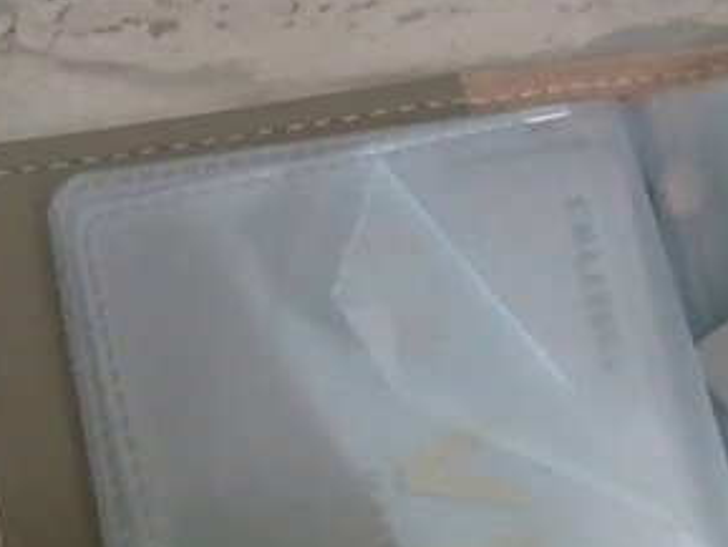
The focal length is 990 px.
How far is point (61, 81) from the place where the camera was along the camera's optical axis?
10.4 centimetres

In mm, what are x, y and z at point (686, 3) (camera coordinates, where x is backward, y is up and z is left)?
(-123, 31, -37)

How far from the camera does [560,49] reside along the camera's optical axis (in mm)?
119

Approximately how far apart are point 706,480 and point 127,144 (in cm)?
7.1

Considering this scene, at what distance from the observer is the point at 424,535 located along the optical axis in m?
0.099

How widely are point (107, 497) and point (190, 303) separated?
21mm

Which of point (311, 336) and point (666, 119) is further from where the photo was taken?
point (666, 119)

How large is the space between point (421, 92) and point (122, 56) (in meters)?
0.033

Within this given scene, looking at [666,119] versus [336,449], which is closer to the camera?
[336,449]

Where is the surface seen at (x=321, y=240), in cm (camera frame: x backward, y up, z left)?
(-10.1, 0.3, 0.5)

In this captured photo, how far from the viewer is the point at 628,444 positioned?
0.106 meters

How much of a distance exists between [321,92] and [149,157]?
2.0 centimetres

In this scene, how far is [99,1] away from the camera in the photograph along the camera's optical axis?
10.6 centimetres

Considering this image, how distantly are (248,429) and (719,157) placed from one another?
6.3cm

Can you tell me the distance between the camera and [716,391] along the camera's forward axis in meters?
0.111

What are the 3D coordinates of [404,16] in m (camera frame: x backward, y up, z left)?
(-0.114, 0.029, -0.004)

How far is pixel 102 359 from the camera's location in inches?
3.75

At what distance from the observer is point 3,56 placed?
0.336 ft

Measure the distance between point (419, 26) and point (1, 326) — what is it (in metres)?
0.057

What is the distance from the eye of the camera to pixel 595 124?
4.56 inches
